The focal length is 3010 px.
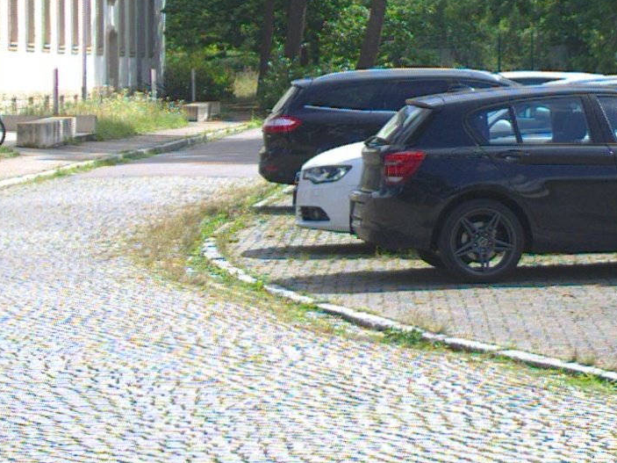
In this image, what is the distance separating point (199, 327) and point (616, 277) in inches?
209

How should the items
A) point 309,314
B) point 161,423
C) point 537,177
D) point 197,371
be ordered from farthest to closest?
point 537,177, point 309,314, point 197,371, point 161,423

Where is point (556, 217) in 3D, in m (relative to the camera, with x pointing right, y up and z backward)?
(1.86, 0.11, -22.47)

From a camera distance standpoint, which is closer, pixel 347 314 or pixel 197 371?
pixel 197 371

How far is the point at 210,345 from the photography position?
1689cm

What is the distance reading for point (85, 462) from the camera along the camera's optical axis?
11.9 m

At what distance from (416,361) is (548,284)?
20.1 feet

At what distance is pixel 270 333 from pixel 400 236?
482 centimetres

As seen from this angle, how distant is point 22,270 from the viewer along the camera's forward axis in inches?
912

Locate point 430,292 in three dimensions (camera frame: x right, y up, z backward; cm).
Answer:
(88, -44, -2176)

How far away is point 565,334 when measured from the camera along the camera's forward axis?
61.5 ft

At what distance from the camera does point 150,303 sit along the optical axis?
19852 millimetres

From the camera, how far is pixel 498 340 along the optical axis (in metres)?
18.4

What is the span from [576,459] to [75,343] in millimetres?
5508

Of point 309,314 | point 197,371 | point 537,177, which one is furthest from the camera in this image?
point 537,177

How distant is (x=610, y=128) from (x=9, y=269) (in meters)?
4.76

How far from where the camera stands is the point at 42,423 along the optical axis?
44.2 ft

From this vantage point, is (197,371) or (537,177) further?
(537,177)

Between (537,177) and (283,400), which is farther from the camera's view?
(537,177)

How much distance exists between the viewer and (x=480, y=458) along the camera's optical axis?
11.9m

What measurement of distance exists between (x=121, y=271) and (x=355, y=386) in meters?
8.82

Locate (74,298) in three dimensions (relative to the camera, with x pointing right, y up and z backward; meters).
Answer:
(-1.59, -0.45, -20.38)

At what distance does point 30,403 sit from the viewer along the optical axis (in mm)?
14068
